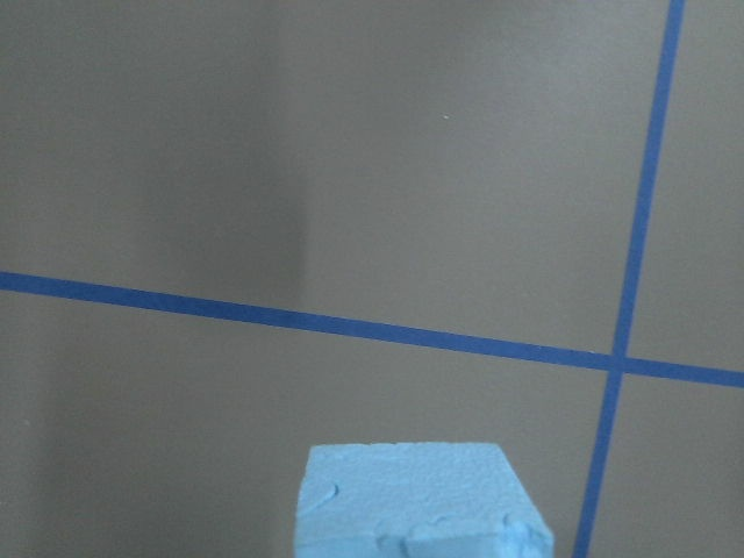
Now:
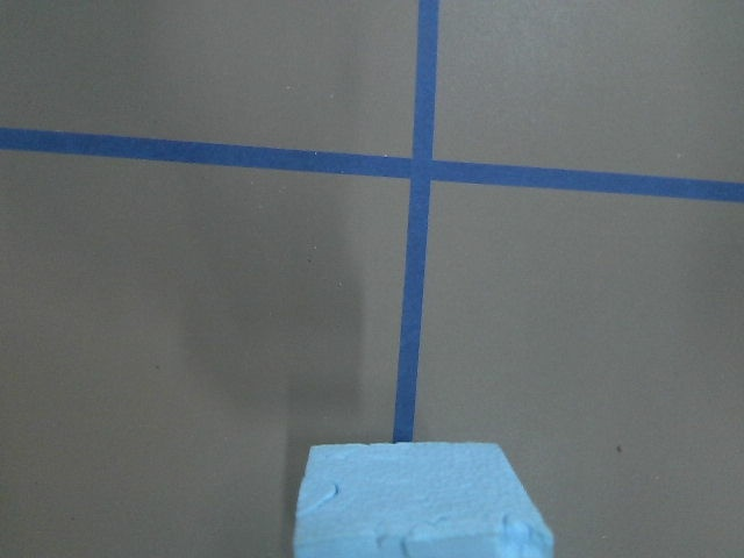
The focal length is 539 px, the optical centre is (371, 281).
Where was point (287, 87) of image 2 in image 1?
[522, 295]
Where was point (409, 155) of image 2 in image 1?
[609, 352]
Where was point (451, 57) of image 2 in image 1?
[648, 279]
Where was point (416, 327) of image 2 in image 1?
[599, 486]
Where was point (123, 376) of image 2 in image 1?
hidden
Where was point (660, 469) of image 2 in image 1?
out of view
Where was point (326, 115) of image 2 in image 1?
[549, 319]
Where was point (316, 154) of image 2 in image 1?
[539, 348]
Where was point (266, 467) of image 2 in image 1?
out of view
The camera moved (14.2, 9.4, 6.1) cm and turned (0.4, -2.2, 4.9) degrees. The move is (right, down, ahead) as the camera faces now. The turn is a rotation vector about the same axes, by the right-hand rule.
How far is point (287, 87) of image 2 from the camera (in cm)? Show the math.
Same point in image 1: (522, 295)
Lens distortion: small
With the camera's turn undone = (522, 295) rotated by (-0.4, 2.2, -4.9) degrees = (545, 285)
Parallax in x = 545 − 287 = 258 px
Pixels from centre = 545 − 371 = 174 px
Depth = (focal length × move right − pixels from centre × move ahead) ÷ parallax = (539 × 14.2 − 174 × 6.1) ÷ 258 = (7653.8 − 1061.4) ÷ 258 = 6592.4 ÷ 258 = 25.6 cm
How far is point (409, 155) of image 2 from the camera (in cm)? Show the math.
Same point in image 1: (609, 352)
Lens distortion: small
With the camera's turn undone = (609, 352) rotated by (-0.4, 2.2, -4.9) degrees = (640, 335)
Parallax in x = 640 − 409 = 231 px
Pixels from centre = 640 − 371 = 269 px
Depth = (focal length × move right − pixels from centre × move ahead) ÷ parallax = (539 × 14.2 − 269 × 6.1) ÷ 231 = (7653.8 − 1640.9) ÷ 231 = 6012.9 ÷ 231 = 26.0 cm
